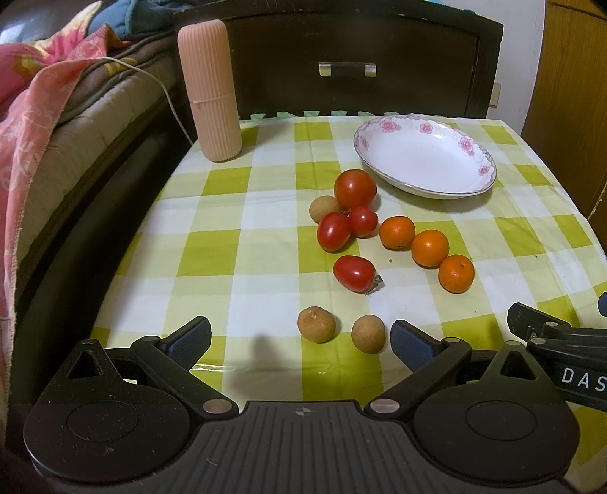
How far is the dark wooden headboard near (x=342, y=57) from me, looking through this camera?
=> I'd estimate 368 mm.
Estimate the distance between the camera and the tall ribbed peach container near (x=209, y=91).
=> I'd estimate 277 mm.
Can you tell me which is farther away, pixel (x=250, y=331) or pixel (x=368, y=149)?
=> Pixel (x=368, y=149) is farther.
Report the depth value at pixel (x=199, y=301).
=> I'd say 225 mm.
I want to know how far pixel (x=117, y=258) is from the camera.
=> About 256 mm.
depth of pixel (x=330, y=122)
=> It's roughly 415 mm from the lens.
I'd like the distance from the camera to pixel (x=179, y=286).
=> Approximately 236 mm.
